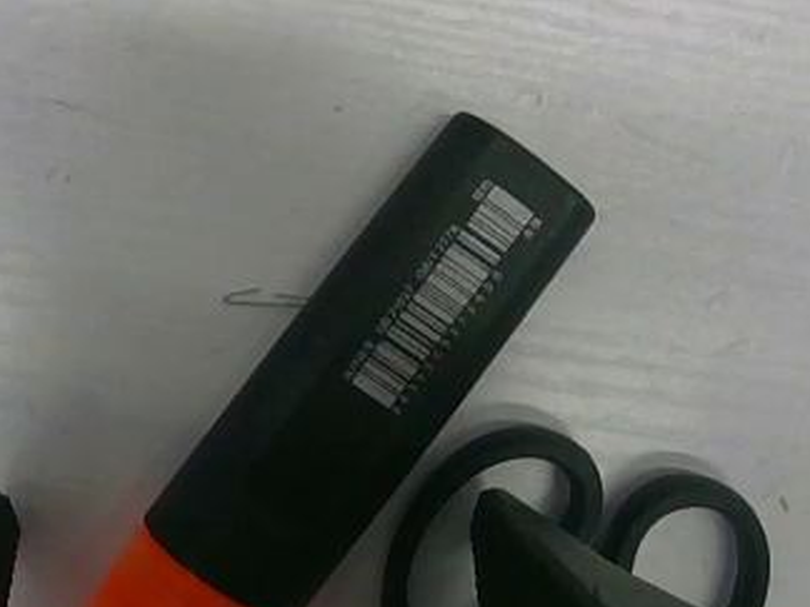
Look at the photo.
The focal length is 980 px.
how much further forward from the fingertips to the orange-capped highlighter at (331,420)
approximately 0.5 centimetres
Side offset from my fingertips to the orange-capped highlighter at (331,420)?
right 1.4 centimetres
